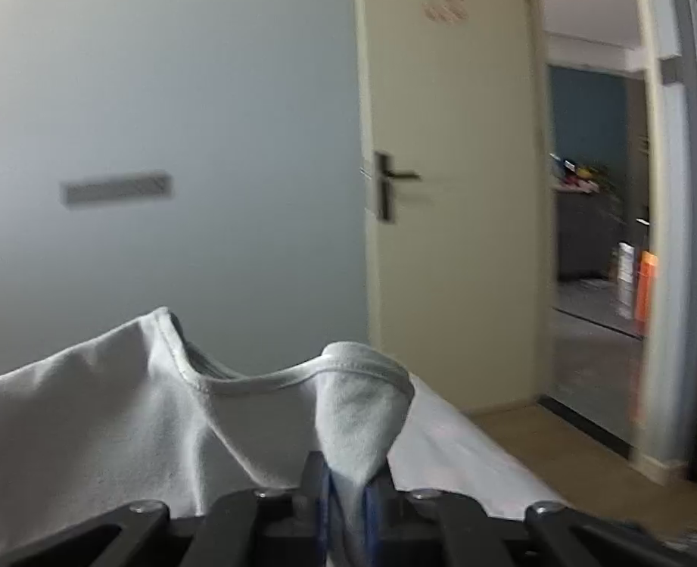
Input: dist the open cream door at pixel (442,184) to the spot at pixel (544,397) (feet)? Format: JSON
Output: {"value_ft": 3.6}
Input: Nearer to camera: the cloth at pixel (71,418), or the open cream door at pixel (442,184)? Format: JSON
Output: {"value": "cloth"}
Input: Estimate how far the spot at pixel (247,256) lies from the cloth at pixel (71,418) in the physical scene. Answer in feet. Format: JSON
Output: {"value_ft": 6.4}
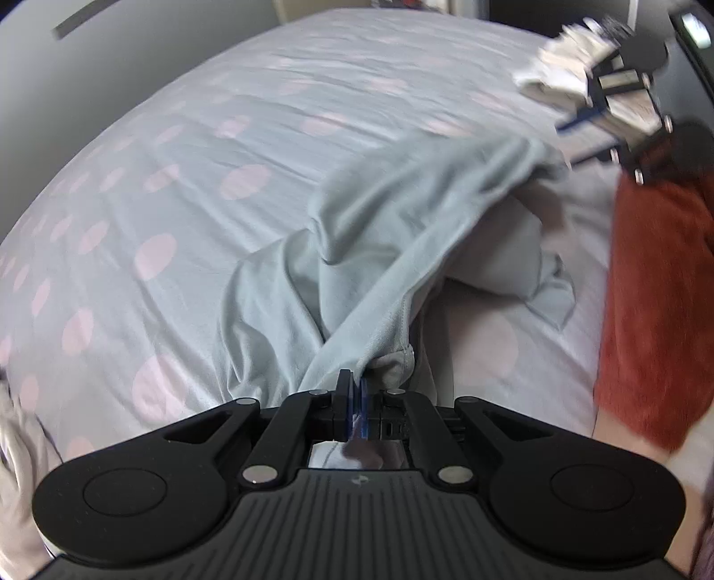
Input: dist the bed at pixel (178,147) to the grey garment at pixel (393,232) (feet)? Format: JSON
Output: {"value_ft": 1.6}
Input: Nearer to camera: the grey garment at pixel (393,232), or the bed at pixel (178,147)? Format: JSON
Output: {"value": "grey garment"}
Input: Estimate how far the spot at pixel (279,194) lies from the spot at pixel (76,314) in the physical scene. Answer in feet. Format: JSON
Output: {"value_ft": 1.0}
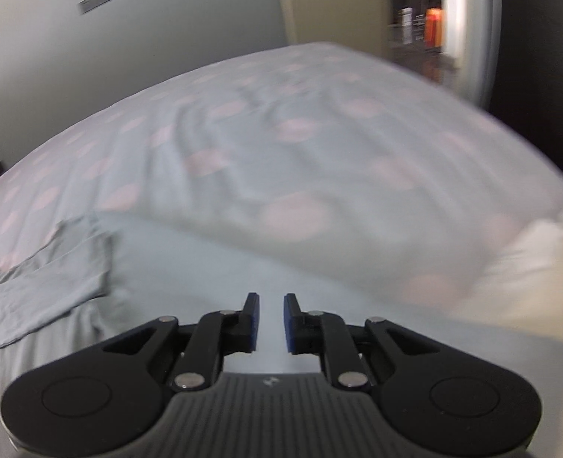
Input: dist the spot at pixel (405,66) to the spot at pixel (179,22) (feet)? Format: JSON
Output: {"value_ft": 6.8}
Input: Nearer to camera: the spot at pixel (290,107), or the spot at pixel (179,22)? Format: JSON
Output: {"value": "spot at pixel (290,107)"}
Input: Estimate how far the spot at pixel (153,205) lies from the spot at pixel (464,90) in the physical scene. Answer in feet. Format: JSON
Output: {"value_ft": 5.7}
